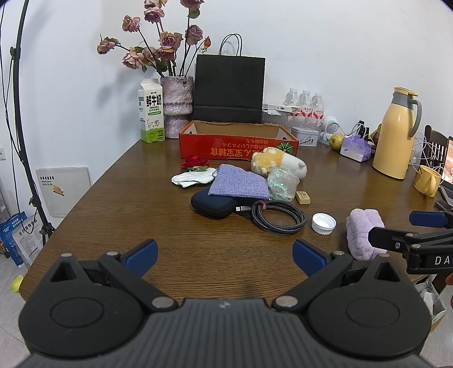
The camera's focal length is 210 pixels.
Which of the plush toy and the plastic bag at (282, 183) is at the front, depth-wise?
the plastic bag
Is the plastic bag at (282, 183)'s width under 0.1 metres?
yes
